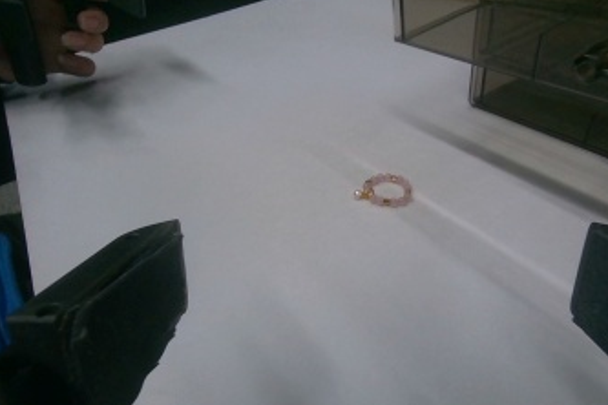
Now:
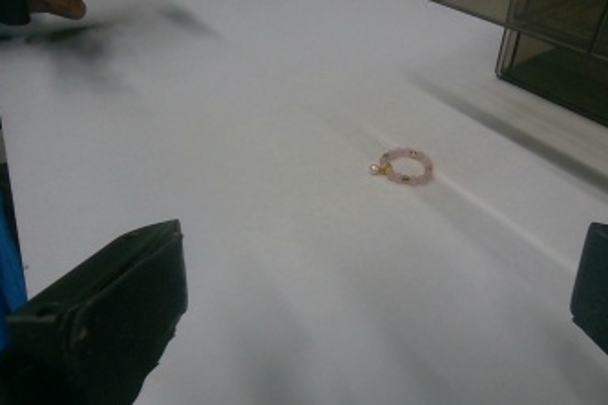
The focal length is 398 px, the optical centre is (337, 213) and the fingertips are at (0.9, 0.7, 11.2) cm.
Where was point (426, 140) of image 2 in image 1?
[405, 166]
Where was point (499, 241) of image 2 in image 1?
[476, 254]
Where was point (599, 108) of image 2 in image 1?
[563, 128]
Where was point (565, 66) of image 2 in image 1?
[533, 93]
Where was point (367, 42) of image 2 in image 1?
[350, 81]
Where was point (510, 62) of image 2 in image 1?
[480, 92]
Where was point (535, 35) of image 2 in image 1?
[491, 67]
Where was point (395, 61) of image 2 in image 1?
[376, 96]
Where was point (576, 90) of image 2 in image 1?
[541, 113]
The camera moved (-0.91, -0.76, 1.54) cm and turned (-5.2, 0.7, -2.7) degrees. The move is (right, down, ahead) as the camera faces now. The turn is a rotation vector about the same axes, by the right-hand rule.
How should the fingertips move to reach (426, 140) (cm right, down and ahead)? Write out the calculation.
In image 1: (405, 166)
Lens distortion: small
With the camera's turn undone = (405, 166) rotated by (5.2, -0.7, 2.7) degrees = (404, 132)
Parallax in x = 404 - 426 = -22 px
Pixels from centre = 404 - 337 = 67 px
Depth = (focal length * move right - pixels from centre * move ahead) / parallax = (398 * (-0.91) - 67 * 1.54) / (-22) = (-362.18 - 103.18) / (-22) = -465.36 / (-22) = 21.2 cm
Right of the camera = (x - centre x) * depth / focal length = (426 - 337) * 21.2 / 398 = 4.7 cm
Down from the camera = (y - centre y) * depth / focal length = (140 - 213) * 21.2 / 398 = -3.9 cm
Offset = (right, down, depth) - fingertips = (4.7, -3.9, 21.2) - (0.9, 0.7, 11.2) = (3.8, -4.6, 10.0) cm
Between the fingers? no
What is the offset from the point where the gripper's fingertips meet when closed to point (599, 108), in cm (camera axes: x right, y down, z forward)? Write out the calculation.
In image 1: (563, 128)
Lens distortion: small
With the camera's turn undone = (563, 128) rotated by (5.2, -0.7, 2.7) degrees = (566, 101)
Parallax in x = 566 - 599 = -33 px
Pixels from centre = 566 - 337 = 229 px
Depth = (focal length * move right - pixels from centre * move ahead) / parallax = (398 * (-0.91) - 229 * 1.54) / (-33) = (-362.18 - 352.66) / (-33) = -714.84 / (-33) = 21.7 cm
Right of the camera: about 14.5 cm
Down from the camera: about -5.8 cm
Offset = (right, down, depth) - fingertips = (14.5, -5.8, 21.7) - (0.9, 0.7, 11.2) = (13.6, -6.5, 10.5) cm
Between the fingers? no
